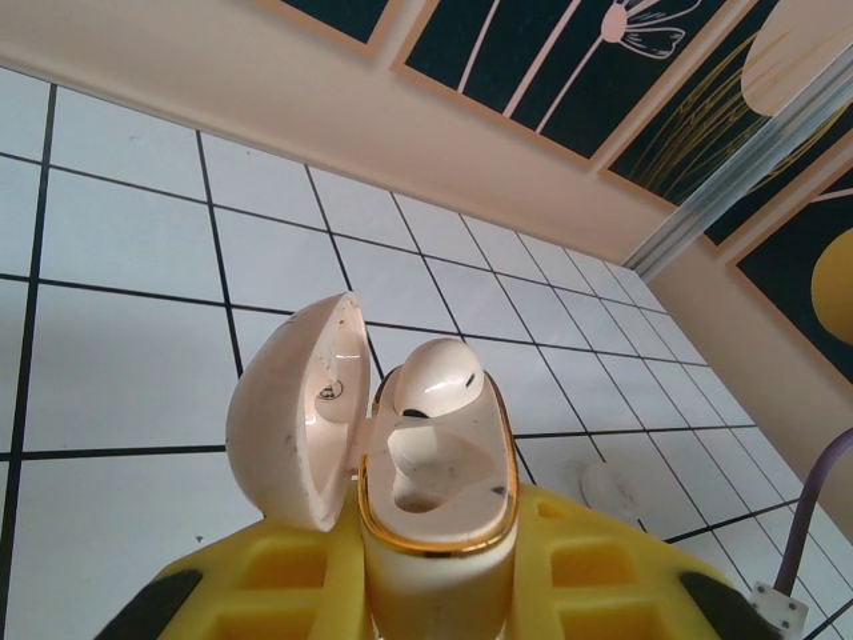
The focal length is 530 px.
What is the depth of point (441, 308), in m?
0.466
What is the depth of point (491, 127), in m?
0.602
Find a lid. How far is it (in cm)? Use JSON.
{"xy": [297, 410], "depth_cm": 6.2}
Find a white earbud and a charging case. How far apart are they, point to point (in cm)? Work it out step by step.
White earbud: pixel (443, 374), depth: about 8.9 cm
Charging case: pixel (436, 476), depth: about 7.7 cm
Offset across the image: about 1.4 cm
Depth offset = 8.9 - 7.7 = 1.2 cm
Distance = sqrt(offset across the image^2 + depth offset^2) = sqrt(1.4^2 + 1.2^2) = 1.8 cm
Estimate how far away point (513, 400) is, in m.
0.432
